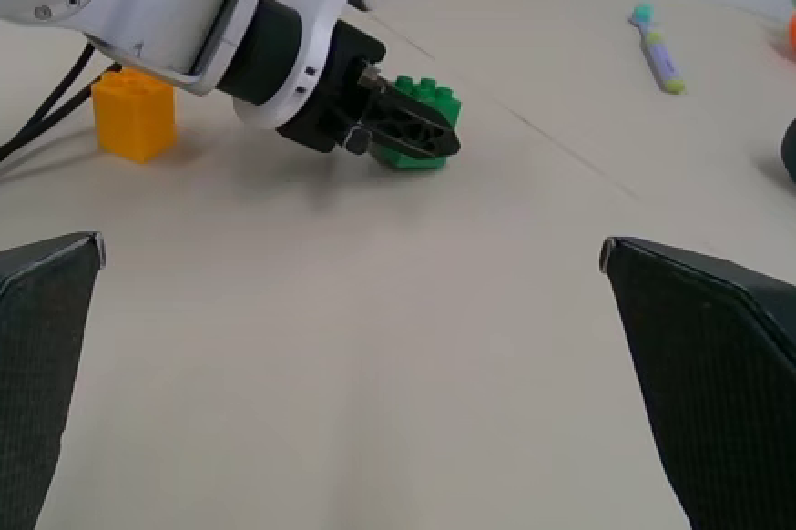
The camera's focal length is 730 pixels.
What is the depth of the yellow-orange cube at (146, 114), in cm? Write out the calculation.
Real size ≈ 4.0 cm
Endpoints: (96, 117), (176, 113)
Size in the image = √((176 - 96)² + (117 - 113)²) = 80 px
Depth = focal length × real size / size in the image = 730 × 4.0 / 80 = 36.5 cm
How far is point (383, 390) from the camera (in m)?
0.242
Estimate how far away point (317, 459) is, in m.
0.217
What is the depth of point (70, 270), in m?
0.087
